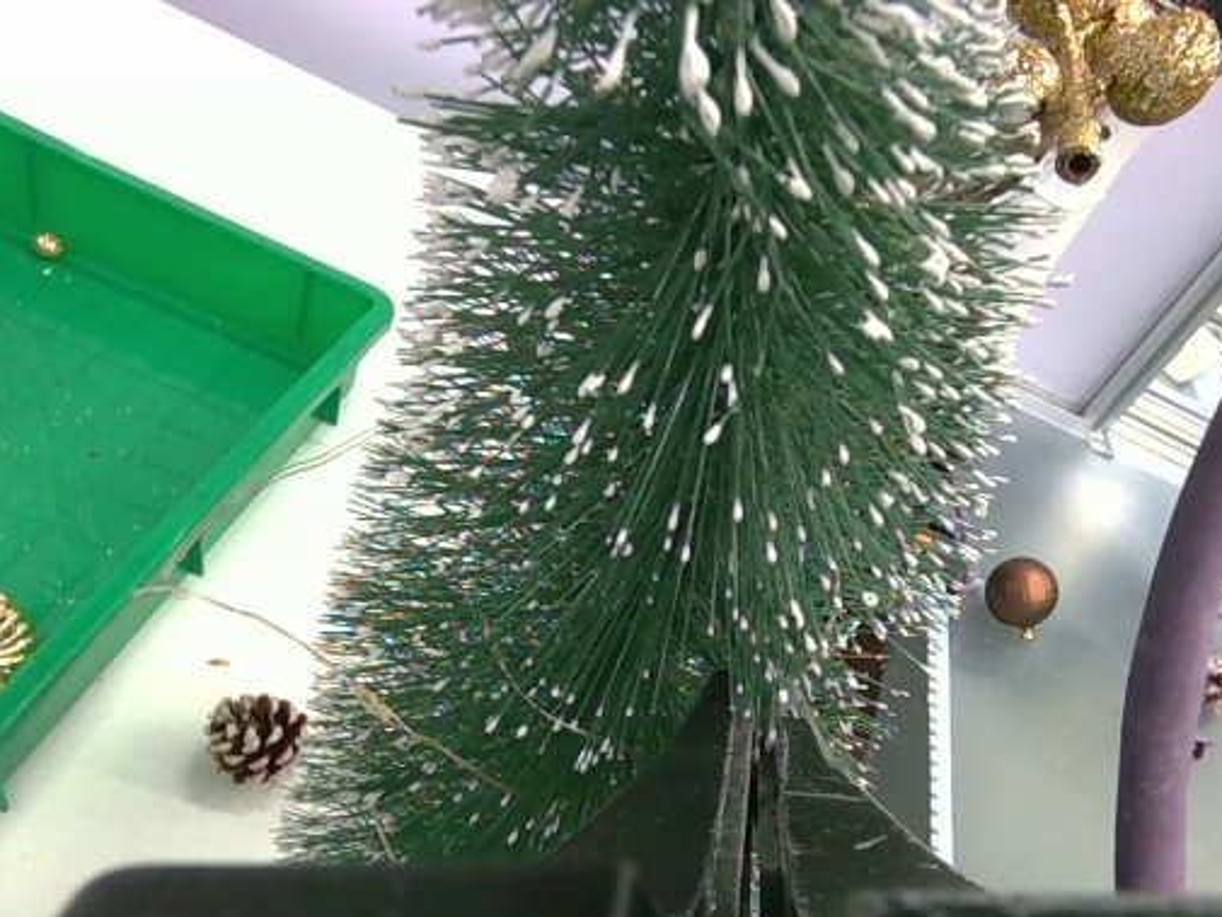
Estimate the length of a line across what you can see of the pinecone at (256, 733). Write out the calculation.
Real size ~ 3.2 cm
Edge pixels: (256, 698), (256, 777)
Apparent size = 777 - 698 = 79 px
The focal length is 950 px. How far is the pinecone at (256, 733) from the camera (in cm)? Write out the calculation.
Distance from the camera = focal length * real size / apparent size = 950 * 3.2 / 79 = 38.5 cm
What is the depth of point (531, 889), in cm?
3.4
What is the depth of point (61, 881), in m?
0.331
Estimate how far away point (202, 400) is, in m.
0.493
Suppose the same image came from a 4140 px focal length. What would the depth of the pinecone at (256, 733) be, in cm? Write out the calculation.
Distance from the camera = focal length * real size / apparent size = 4140 * 3.2 / 79 = 167.7 cm
